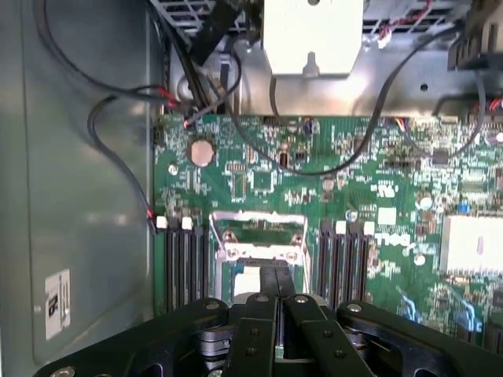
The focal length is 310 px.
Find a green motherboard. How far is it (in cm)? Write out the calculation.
Location: (381, 211)
Edges: (165, 228), (453, 230)
Size in pixels = sqrt((453 - 165)^2 + (230 - 228)^2) = 288 px
True size ≈ 21.8 cm
Depth = focal length * true size / size in pixels = 310 * 21.8 / 288 = 23.5 cm
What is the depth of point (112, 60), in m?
0.196
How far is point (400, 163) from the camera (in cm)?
23.1
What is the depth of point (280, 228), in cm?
24.8
